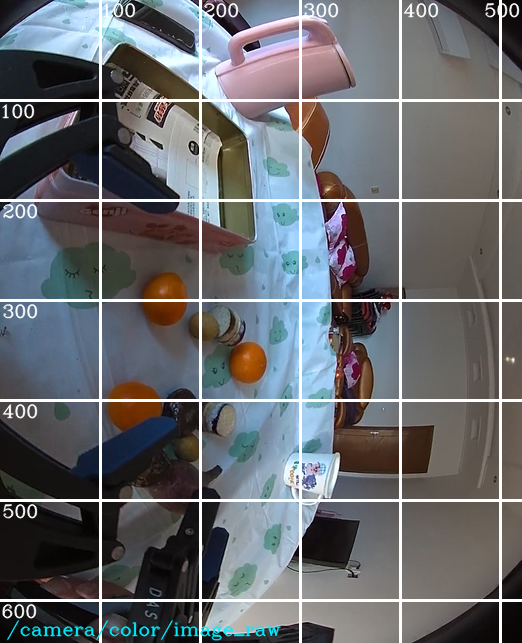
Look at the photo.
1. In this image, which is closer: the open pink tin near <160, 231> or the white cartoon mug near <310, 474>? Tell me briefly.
The open pink tin is closest.
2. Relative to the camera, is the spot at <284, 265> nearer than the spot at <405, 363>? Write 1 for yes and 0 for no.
1
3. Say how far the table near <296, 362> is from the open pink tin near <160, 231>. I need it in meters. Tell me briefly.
About 0.364 meters.
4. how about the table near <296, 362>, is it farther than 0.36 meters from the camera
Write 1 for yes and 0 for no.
1
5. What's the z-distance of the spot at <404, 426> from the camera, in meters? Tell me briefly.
3.298 meters.
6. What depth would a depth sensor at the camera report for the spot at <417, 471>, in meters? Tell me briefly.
Roughly 2.835 meters from the viewpoint.
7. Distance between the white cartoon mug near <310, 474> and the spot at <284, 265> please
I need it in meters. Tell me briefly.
My estimate is 0.393 meters.
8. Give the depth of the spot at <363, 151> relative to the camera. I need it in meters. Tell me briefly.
That's 1.973 meters.
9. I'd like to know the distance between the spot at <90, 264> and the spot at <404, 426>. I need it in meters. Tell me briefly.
Straight line: 4.686 meters.
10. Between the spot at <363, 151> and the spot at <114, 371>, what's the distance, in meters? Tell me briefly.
Roughly 2.867 meters.
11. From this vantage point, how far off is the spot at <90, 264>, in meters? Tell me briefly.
That's 0.137 meters.
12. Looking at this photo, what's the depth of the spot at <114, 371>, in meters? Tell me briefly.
About 0.150 meters from the camera.
